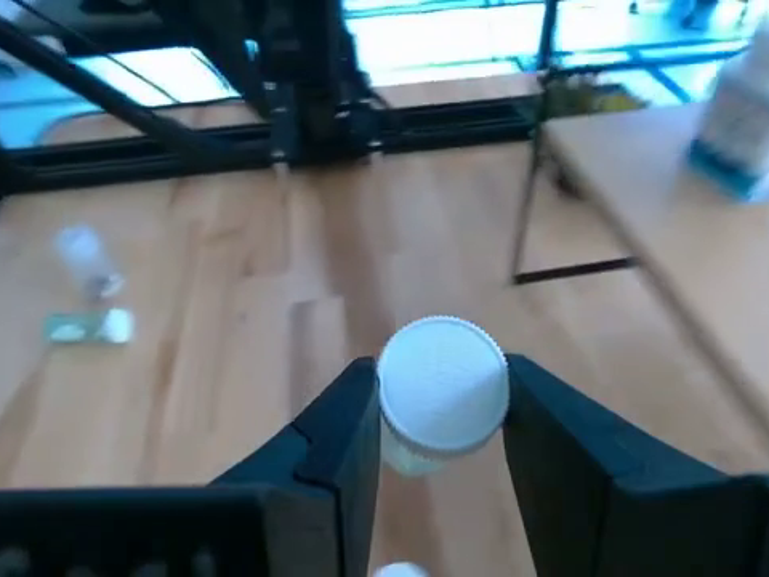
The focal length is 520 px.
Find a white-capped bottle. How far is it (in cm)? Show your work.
Location: (441, 385)
Edges: (437, 316), (448, 460)
Size in the image = √((448 - 437)² + (460 - 316)²) = 144 px
Actual size ≈ 2.8 cm
Depth = focal length · actual size / size in the image = 520 · 2.8 / 144 = 10.1 cm
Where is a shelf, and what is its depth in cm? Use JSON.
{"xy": [704, 274], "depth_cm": 23.6}
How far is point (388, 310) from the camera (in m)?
0.431
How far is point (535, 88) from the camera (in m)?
0.704
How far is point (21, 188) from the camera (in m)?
0.575
